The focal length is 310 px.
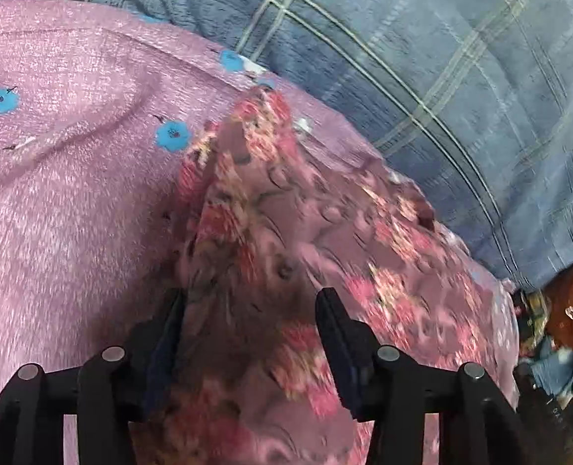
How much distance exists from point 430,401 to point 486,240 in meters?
0.404

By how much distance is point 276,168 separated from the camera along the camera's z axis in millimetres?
145

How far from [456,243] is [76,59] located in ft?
1.362

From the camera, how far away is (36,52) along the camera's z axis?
0.104 metres

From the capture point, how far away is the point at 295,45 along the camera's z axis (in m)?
0.195

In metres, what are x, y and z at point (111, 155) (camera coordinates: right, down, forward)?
(-0.082, -0.036, 0.124)

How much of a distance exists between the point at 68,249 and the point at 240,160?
87 millimetres

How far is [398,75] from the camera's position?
214 millimetres

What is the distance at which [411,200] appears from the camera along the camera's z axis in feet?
0.894

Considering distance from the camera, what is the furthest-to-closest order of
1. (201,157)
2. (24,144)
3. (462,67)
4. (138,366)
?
1. (462,67)
2. (201,157)
3. (24,144)
4. (138,366)

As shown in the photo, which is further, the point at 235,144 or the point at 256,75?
the point at 256,75

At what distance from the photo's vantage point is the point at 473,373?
0.225ft

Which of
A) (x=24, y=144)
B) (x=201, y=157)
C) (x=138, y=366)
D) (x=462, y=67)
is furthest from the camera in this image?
(x=462, y=67)

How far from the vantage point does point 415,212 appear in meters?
0.271

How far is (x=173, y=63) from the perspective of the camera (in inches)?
5.89

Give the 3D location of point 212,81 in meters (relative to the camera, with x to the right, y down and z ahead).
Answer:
(-0.044, -0.092, 0.166)

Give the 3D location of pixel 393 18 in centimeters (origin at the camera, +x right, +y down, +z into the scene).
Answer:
(8.7, -16.0, 18.0)

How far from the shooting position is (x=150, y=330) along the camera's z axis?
0.085m

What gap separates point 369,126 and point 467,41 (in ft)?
0.409

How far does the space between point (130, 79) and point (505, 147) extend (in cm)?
34.8

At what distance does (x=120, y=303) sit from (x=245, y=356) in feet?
0.188

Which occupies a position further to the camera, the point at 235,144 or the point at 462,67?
the point at 462,67

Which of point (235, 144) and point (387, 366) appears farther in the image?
point (235, 144)
